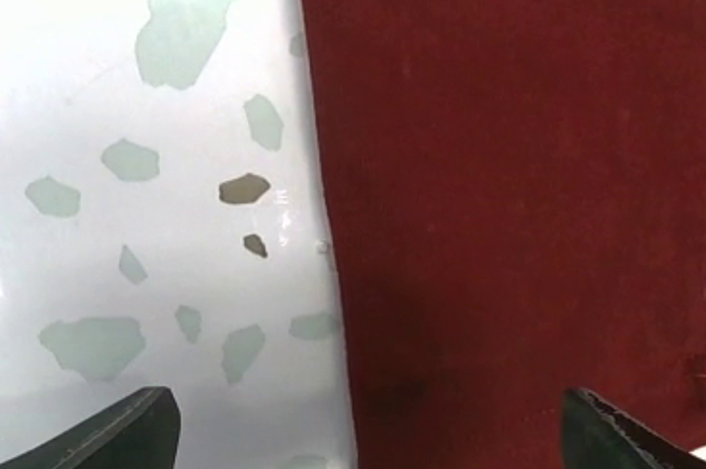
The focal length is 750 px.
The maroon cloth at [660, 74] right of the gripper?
Yes.
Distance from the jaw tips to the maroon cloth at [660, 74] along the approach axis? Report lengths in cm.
About 7.3 centimetres.
